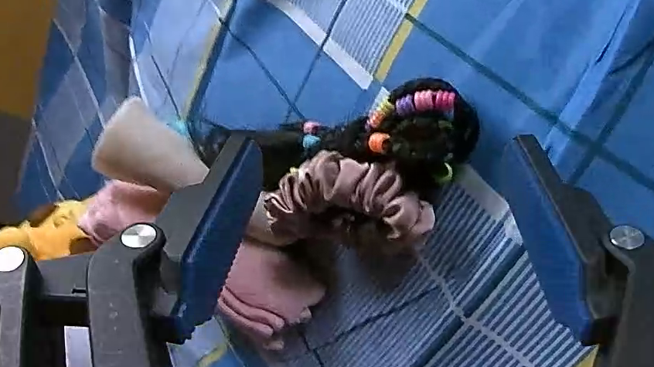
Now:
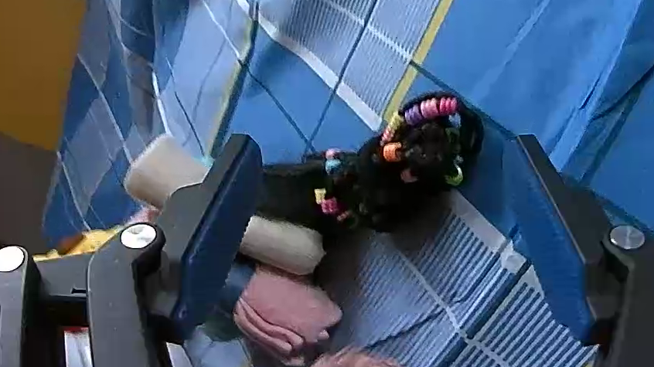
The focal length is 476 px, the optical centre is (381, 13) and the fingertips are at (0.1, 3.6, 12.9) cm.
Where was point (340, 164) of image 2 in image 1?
[319, 142]
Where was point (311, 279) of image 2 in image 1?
[291, 252]
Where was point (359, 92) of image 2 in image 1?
[348, 48]
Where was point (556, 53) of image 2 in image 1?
out of view
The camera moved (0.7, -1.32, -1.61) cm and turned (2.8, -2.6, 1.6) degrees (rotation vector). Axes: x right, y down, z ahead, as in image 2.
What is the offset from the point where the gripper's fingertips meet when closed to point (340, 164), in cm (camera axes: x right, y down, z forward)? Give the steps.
Match in image 1: (319, 142)
Lens distortion: too large to triangulate
Estimated depth ≈ 21.3 cm
Right of the camera ≈ -1.9 cm
Down from the camera ≈ 7.0 cm
Offset = (right, down, depth) - fingertips = (-1.9, 7.0, 21.3) - (0.1, 3.6, 12.9) = (-2.0, 3.4, 8.4) cm
If I closed now, would that point be between the fingertips? no
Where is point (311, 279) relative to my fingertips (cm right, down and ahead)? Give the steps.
Match in image 1: (291, 252)
Lens distortion: too large to triangulate
Estimated depth ≈ 22.9 cm
Right of the camera ≈ -3.9 cm
Down from the camera ≈ 14.5 cm
Offset = (right, down, depth) - fingertips = (-3.9, 14.5, 22.9) - (0.1, 3.6, 12.9) = (-4.0, 10.9, 10.0) cm
If I closed now, would that point be between the fingertips? no
